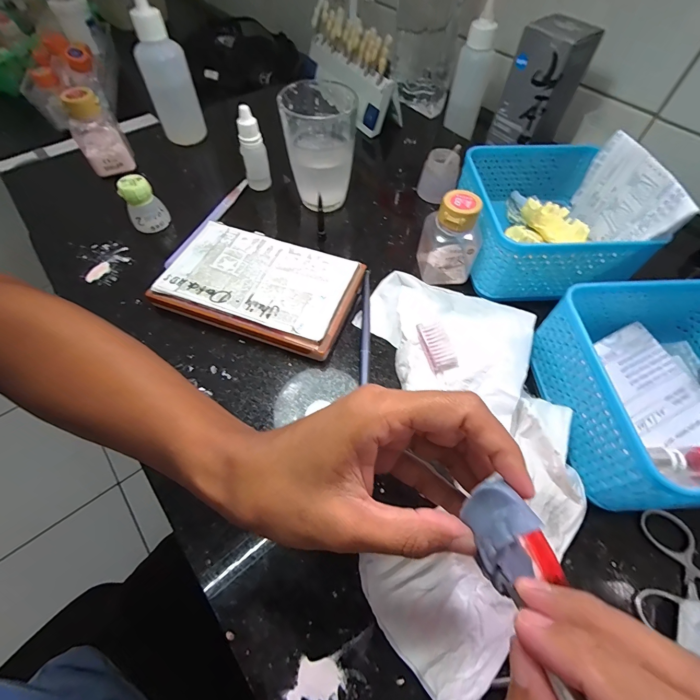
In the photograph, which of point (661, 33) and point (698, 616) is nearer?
point (698, 616)

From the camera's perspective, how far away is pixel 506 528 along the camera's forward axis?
131 mm

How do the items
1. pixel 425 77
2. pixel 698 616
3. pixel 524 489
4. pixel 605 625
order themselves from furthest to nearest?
pixel 425 77 > pixel 698 616 > pixel 524 489 > pixel 605 625

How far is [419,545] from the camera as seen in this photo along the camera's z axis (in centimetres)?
14.3

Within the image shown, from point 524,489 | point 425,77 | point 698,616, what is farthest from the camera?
point 425,77

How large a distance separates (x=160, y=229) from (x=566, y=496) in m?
0.401

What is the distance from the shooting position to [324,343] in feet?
0.841

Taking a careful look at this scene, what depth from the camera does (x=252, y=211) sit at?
381 millimetres

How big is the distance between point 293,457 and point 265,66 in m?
0.793

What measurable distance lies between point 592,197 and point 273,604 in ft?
1.280

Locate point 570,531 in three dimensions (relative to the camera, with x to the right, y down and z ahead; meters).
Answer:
(0.129, 0.106, 0.202)

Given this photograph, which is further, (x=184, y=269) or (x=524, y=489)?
(x=184, y=269)

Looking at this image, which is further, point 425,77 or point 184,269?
point 425,77

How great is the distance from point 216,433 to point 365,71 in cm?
45.3

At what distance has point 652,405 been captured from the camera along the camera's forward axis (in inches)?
9.40

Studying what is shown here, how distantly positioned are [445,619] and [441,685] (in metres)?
0.026

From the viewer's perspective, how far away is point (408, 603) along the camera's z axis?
18.4cm

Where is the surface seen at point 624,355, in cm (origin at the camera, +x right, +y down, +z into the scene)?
(19.7, 0.4, 24.9)

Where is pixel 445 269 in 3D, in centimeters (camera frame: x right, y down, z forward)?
(8.0, -6.7, 29.1)

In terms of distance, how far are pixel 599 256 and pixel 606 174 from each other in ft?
0.276

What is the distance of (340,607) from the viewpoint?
18.7cm

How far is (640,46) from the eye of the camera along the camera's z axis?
1.657 ft

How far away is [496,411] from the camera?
0.757ft
